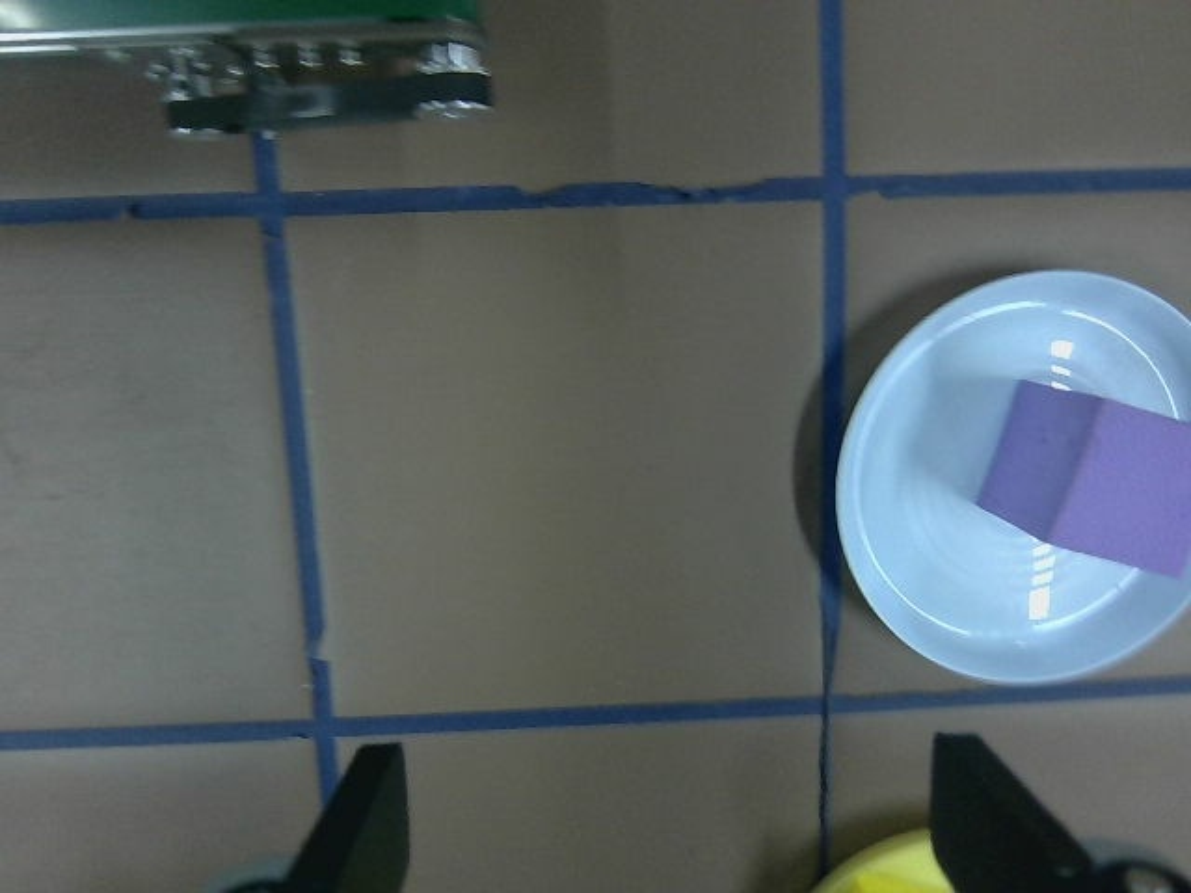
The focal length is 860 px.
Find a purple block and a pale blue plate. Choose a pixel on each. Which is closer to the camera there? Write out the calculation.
Purple block: pixel (1089, 475), depth ≈ 33.8 cm
Pale blue plate: pixel (894, 560), depth ≈ 40.4 cm
Comparison: 33.8 < 40.4
Answer: purple block
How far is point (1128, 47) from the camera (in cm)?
37.0
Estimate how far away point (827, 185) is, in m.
0.375
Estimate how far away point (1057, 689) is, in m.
0.425
